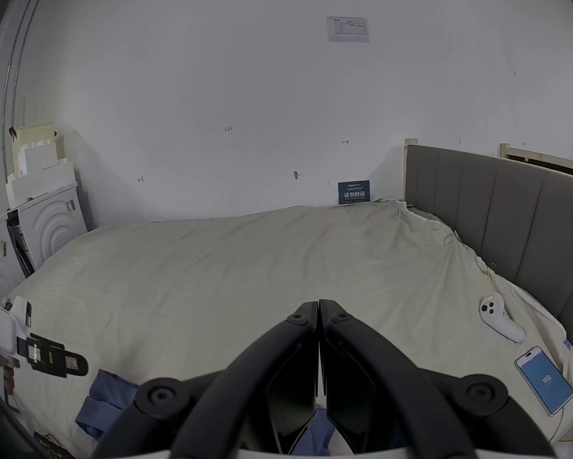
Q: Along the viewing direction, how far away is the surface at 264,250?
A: 31.0 inches
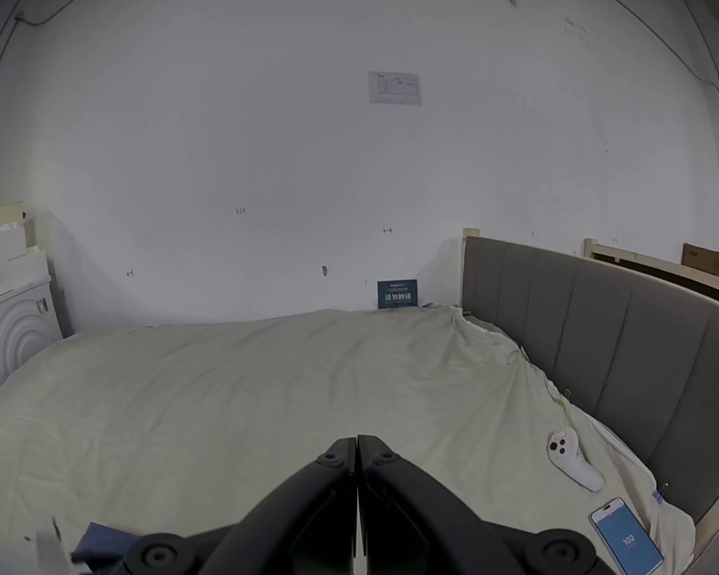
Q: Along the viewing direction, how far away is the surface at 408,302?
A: 49.5 inches
